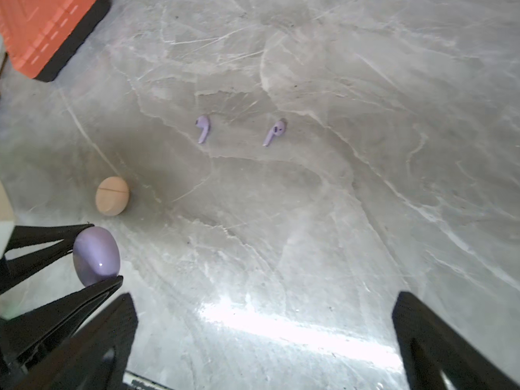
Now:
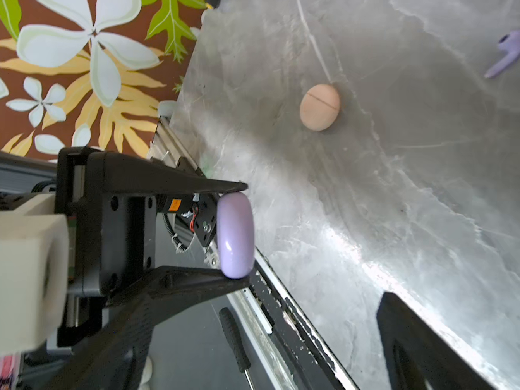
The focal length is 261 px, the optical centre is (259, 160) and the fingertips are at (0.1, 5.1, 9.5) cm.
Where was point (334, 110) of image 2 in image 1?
[124, 193]
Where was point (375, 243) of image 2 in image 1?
[181, 276]
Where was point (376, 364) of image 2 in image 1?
[211, 369]
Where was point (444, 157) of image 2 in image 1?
[198, 196]
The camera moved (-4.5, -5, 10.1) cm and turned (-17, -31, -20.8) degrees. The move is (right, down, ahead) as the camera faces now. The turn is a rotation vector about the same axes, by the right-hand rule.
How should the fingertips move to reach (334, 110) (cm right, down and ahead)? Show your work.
Same point in image 1: (124, 193)
Lens distortion: small
With the camera's turn undone = (124, 193) rotated by (17, 31, 20.8) degrees = (284, 94)
Shift in x = 284 - 334 = -50 px
Pixels from centre = 284 - 259 = 25 px
Depth = (focal length * move right - pixels from centre * move ahead) / shift = (261 * (-4.5) - 25 * 10.1) / (-50) = (-1174.5 - 252.5) / (-50) = -1427 / (-50) = 28.5 cm
Right of the camera: about 8.1 cm
Down from the camera: about -5.1 cm
Offset = (right, down, depth) - fingertips = (8.1, -5.1, 28.5) - (0.1, 5.1, 9.5) = (8.0, -10.2, 19.0) cm
If I closed now, would that point be between the fingertips? no
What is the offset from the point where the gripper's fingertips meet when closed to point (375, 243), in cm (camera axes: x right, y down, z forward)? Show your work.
Same point in image 1: (181, 276)
Lens distortion: small
With the camera's turn undone = (181, 276) rotated by (17, 31, 20.8) degrees = (305, 183)
Shift in x = 305 - 375 = -70 px
Pixels from centre = 305 - 259 = 46 px
Depth = (focal length * move right - pixels from centre * move ahead) / shift = (261 * (-4.5) - 46 * 10.1) / (-70) = (-1174.5 - 464.6) / (-70) = -1639.1 / (-70) = 23.4 cm
Right of the camera: about 10.4 cm
Down from the camera: about 6.9 cm
Offset = (right, down, depth) - fingertips = (10.4, 6.9, 23.4) - (0.1, 5.1, 9.5) = (10.3, 1.8, 13.9) cm
If I closed now, would that point be between the fingertips? no
